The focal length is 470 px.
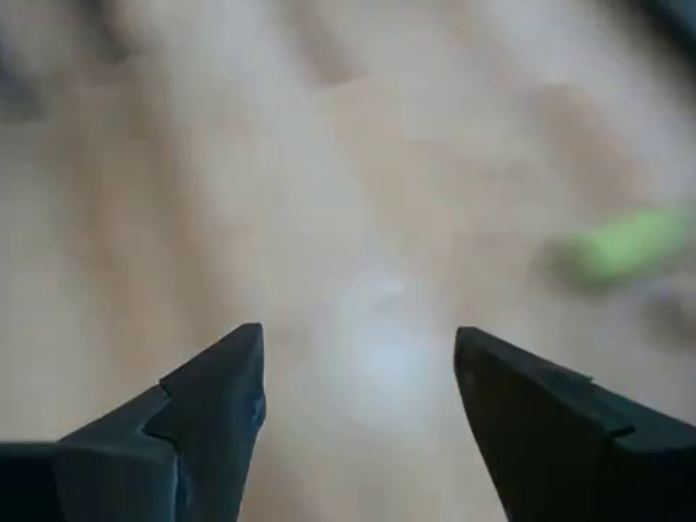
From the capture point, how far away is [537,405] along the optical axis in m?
0.074

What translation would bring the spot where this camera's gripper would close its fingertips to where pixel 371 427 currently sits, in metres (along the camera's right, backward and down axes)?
(0.008, -0.124, 0.063)

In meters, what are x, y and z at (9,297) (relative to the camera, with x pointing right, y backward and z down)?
(-0.194, -0.257, 0.021)

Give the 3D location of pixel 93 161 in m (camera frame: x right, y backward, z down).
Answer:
(-0.164, -0.294, -0.064)

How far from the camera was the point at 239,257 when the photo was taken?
10.56 inches

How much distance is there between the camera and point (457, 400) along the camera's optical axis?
0.239 meters

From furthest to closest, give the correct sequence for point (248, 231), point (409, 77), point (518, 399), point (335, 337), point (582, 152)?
1. point (409, 77)
2. point (582, 152)
3. point (248, 231)
4. point (335, 337)
5. point (518, 399)

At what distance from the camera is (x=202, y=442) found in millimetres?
66

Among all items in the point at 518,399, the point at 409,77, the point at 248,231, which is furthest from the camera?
the point at 409,77

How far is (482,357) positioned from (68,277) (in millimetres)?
253

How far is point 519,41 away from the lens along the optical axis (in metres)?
0.334

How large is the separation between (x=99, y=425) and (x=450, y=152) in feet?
0.886

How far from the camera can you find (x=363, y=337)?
25.1cm

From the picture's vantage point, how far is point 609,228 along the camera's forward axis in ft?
0.823

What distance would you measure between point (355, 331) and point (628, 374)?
0.139m

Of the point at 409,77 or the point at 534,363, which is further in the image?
the point at 409,77

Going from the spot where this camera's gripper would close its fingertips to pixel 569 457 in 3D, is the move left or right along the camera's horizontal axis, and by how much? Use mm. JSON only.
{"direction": "right", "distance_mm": 27}

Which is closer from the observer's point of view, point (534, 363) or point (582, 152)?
point (534, 363)

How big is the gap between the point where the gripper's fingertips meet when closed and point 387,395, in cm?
14.0

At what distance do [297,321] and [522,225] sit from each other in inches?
5.50

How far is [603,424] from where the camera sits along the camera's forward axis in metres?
0.064

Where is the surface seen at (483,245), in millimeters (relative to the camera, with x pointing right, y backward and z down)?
(76, -272, -9)

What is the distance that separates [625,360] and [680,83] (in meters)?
0.195

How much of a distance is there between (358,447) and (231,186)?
6.58 inches

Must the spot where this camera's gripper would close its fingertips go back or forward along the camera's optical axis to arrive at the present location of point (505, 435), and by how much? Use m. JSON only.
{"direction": "back", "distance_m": 0.025}

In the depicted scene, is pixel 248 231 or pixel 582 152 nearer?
pixel 248 231

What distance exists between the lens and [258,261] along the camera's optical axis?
0.877 feet
